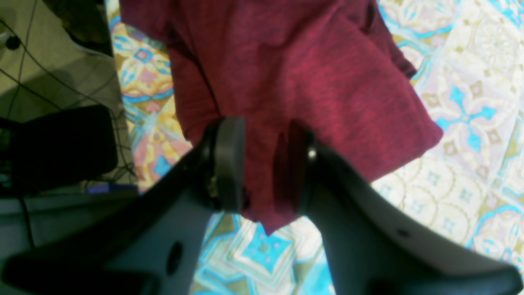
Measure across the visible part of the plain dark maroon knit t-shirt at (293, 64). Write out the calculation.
Actual size ≈ 19.8 cm
Edge pixels: (181, 126), (381, 17)
Apparent size = √((381 − 181)² + (126 − 17)²) = 228 px
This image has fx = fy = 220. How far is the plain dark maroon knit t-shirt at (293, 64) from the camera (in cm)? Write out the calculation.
Depth = focal length × actual size ÷ apparent size = 220 × 19.8 ÷ 228 = 19.1 cm
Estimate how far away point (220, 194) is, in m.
0.095
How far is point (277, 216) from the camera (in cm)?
17.6
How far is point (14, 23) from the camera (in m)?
0.987
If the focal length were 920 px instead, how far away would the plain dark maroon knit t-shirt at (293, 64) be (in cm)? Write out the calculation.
Depth = focal length × actual size ÷ apparent size = 920 × 19.8 ÷ 228 = 79.9 cm
